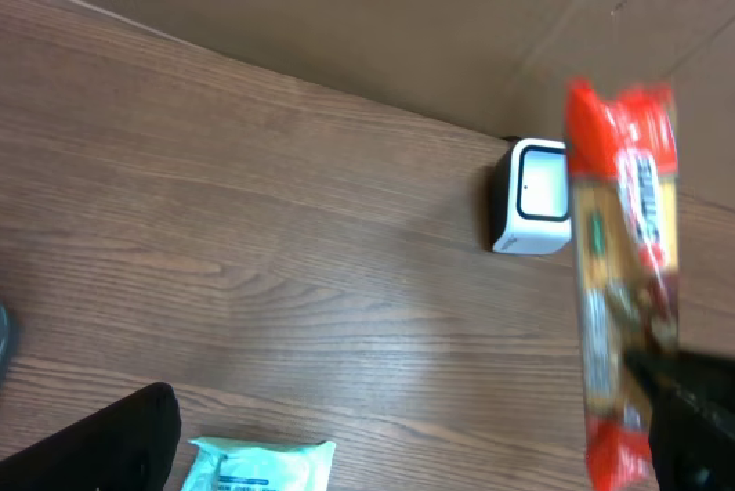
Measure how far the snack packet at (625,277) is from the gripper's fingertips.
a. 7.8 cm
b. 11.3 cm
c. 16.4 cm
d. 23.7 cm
d. 23.7 cm
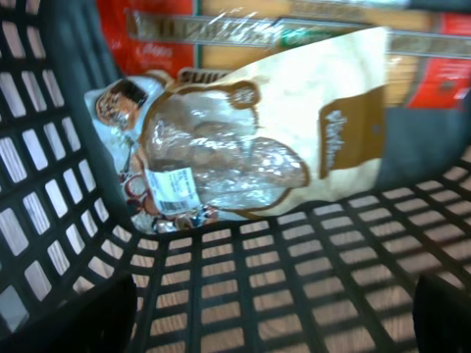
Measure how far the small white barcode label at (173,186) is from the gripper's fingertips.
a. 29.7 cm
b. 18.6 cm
b. 18.6 cm
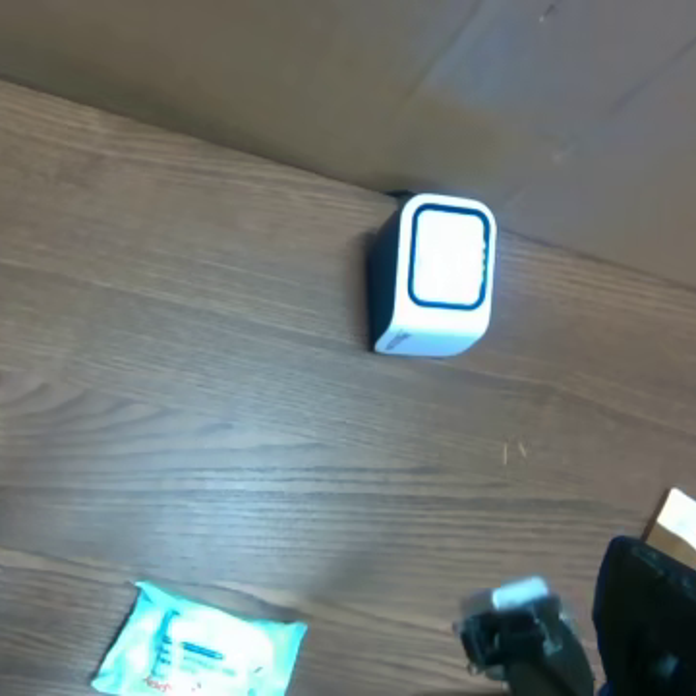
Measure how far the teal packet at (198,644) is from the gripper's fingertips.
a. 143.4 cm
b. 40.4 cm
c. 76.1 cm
b. 40.4 cm
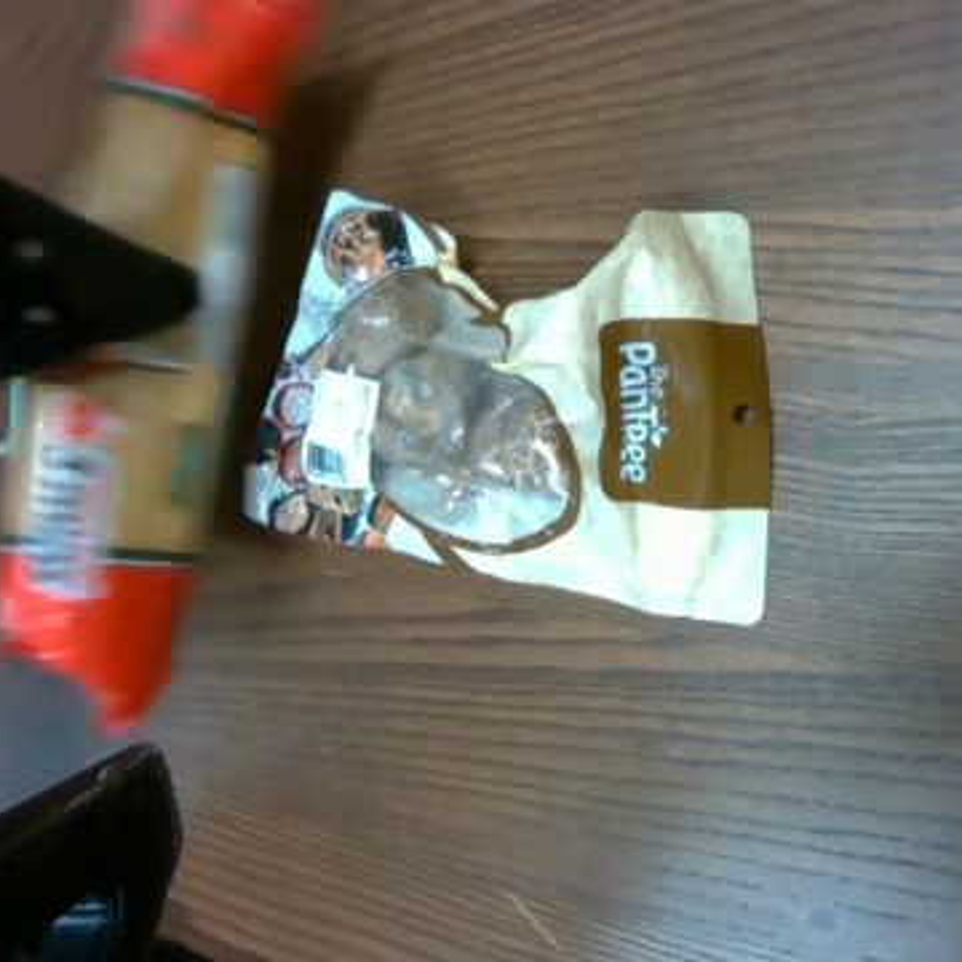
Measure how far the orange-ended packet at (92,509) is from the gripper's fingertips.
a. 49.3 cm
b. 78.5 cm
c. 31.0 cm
c. 31.0 cm
